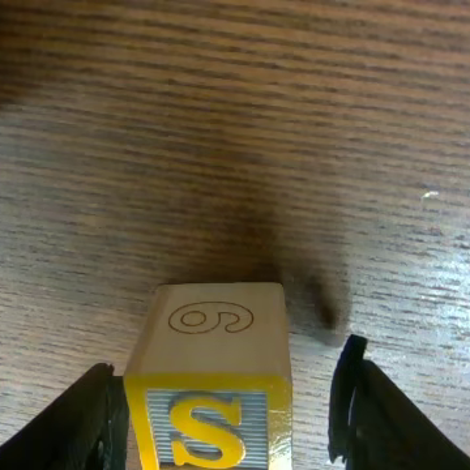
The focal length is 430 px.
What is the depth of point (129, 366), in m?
0.079
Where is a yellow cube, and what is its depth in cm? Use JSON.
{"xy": [208, 371], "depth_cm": 7.5}
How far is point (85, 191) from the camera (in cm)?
9.4
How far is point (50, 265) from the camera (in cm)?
10.4
